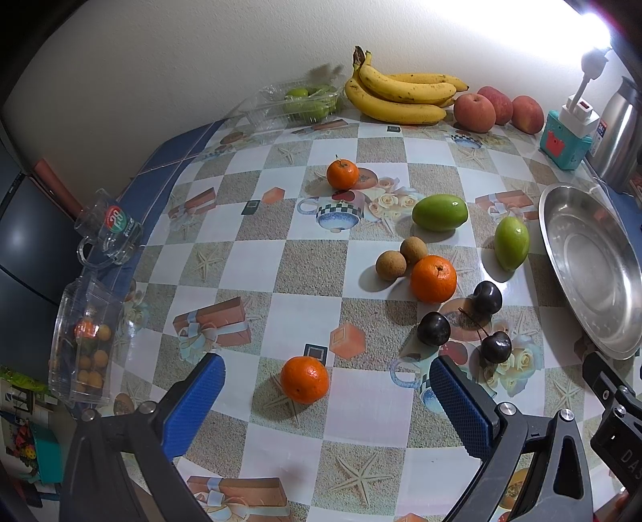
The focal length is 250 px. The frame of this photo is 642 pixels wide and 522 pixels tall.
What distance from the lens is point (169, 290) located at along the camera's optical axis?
26.6 cm

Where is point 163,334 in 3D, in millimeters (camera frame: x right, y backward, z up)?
(-189, -240, -60)

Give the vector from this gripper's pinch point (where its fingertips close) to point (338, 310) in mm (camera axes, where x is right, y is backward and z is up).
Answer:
(12, -86, 10)

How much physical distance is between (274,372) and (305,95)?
1.593ft

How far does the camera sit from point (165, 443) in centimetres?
5.2

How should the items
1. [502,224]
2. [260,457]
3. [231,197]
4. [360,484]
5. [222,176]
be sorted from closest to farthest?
[360,484] < [260,457] < [502,224] < [231,197] < [222,176]

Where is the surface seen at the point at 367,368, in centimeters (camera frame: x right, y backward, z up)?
(3.4, -18.9, -6.9)

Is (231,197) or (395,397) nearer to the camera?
(395,397)

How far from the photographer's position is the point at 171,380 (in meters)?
0.21

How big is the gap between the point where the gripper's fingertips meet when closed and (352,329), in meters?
0.08

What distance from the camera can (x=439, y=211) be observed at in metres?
0.21

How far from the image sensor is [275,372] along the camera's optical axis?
202 mm

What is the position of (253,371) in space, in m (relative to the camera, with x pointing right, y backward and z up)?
(-0.065, -0.205, -0.080)

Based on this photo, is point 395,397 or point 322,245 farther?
point 322,245

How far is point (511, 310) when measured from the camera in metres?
0.18

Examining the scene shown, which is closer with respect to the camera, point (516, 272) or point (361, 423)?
point (361, 423)

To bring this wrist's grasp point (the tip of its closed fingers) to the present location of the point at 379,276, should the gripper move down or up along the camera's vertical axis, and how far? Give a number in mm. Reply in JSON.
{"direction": "up", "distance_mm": 41}

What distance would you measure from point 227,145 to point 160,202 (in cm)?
16.7

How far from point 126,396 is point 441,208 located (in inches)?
16.51

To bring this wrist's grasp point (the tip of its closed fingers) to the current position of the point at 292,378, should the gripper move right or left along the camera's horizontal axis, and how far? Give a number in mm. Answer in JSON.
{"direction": "left", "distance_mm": 24}

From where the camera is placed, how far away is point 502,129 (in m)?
0.30

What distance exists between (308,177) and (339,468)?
1.056 feet

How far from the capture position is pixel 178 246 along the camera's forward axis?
29.6 cm

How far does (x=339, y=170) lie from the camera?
25.5cm

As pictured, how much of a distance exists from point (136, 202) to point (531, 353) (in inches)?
26.85

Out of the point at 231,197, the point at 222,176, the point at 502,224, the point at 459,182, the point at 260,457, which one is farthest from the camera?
the point at 222,176

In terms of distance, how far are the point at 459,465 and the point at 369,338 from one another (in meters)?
0.14
